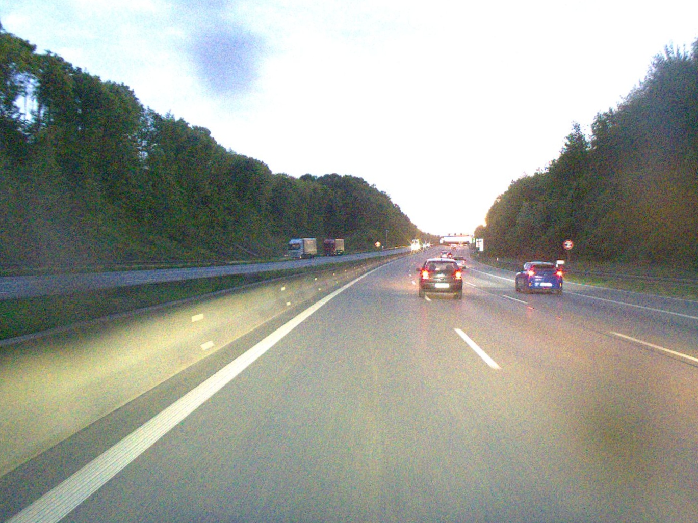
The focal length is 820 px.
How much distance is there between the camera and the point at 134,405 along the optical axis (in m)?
8.58

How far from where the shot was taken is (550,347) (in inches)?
564

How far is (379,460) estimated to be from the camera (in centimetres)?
632

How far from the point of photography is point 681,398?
9160mm

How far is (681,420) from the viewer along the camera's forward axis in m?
7.81

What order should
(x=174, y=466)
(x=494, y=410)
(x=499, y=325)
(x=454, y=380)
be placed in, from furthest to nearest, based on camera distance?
(x=499, y=325)
(x=454, y=380)
(x=494, y=410)
(x=174, y=466)

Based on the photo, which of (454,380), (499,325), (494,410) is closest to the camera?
(494,410)

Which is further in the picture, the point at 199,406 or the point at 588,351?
the point at 588,351

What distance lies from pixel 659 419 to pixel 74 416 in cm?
543

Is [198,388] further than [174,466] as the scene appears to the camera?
Yes

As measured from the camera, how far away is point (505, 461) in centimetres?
625

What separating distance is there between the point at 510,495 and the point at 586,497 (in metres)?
0.49

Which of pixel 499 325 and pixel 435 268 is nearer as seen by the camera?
pixel 499 325

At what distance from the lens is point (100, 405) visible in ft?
25.2

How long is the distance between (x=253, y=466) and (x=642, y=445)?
3218mm

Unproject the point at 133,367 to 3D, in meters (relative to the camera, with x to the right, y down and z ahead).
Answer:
(-2.34, 1.11, 9.16)

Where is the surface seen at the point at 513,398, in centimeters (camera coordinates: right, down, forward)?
(183, 146, 907)

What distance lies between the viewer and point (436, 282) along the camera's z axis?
29.2m

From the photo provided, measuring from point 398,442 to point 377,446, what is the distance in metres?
0.29

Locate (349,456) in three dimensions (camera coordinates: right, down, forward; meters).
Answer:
(0.00, 1.44, 6.39)

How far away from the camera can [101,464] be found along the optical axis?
20.3ft

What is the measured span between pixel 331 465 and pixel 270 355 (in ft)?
22.0

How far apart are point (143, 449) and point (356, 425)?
1968mm
